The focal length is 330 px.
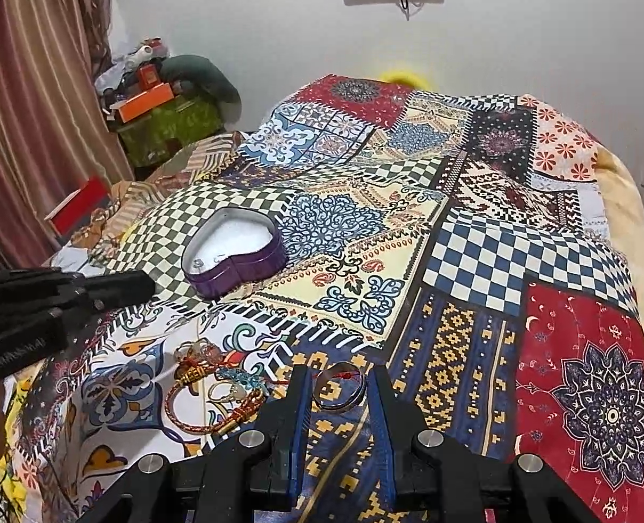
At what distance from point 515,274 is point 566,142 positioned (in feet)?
1.42

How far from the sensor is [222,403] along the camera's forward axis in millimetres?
179

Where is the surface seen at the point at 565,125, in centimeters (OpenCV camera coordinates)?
(47.4, -28.6, 48.3)

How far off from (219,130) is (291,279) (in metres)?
1.82

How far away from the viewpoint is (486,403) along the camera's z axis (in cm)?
17.2

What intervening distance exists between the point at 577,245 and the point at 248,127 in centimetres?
181.8

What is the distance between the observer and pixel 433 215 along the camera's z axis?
0.957 feet

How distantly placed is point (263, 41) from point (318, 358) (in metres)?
1.66

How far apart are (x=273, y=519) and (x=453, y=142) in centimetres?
65.5

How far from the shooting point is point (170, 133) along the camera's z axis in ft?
4.76

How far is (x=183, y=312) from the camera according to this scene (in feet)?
0.95

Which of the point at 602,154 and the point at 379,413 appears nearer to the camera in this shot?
the point at 379,413

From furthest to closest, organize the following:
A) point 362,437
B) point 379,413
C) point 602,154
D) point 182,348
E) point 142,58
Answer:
point 142,58, point 602,154, point 182,348, point 362,437, point 379,413

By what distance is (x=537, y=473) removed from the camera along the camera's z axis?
53mm

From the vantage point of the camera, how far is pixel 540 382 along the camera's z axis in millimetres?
182

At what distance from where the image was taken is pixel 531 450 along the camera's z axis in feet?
0.45

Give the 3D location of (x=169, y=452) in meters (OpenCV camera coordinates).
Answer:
(-0.087, 0.104, 0.147)

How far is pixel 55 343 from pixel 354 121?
628 mm

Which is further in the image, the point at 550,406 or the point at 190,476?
the point at 550,406

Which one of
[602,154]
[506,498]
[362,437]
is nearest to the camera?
[506,498]

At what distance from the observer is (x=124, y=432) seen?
0.514 feet

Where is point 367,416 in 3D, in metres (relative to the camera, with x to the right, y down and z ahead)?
(0.024, 0.083, 0.163)

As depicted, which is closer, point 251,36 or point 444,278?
point 444,278
